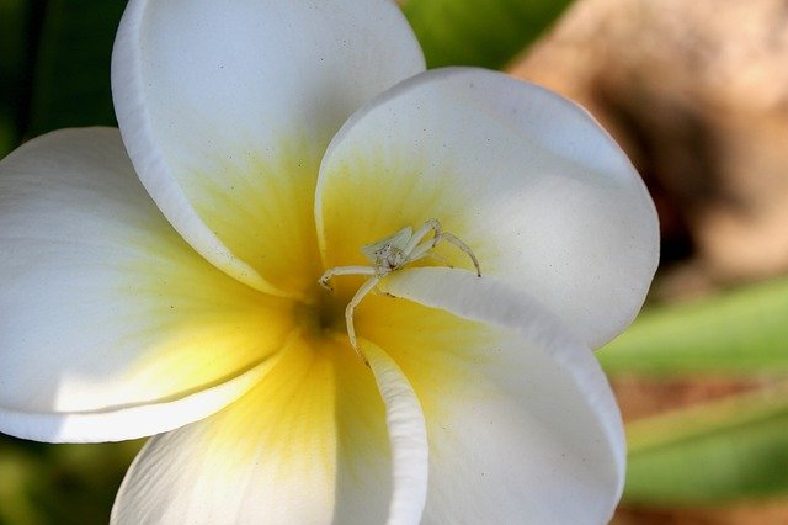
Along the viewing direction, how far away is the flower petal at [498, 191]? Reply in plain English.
Around 6.3 inches.

